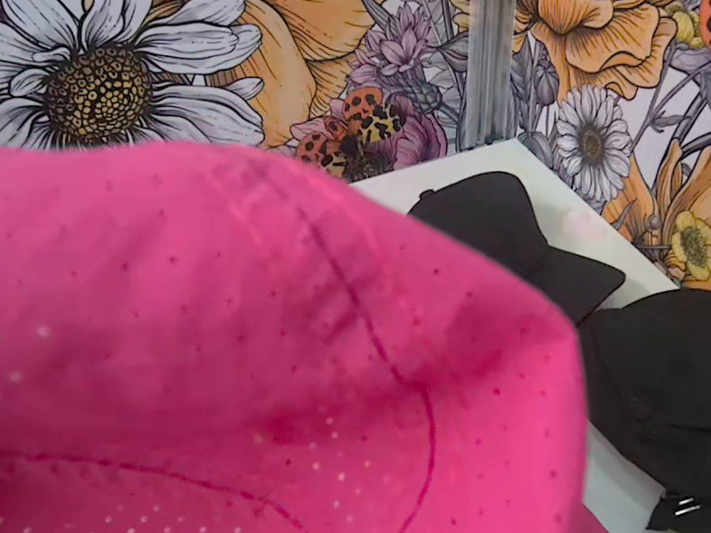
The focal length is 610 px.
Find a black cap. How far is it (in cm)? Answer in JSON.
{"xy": [483, 208], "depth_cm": 54.9}
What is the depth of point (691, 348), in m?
0.441
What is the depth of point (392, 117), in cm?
73.8
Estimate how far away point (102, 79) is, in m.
0.577
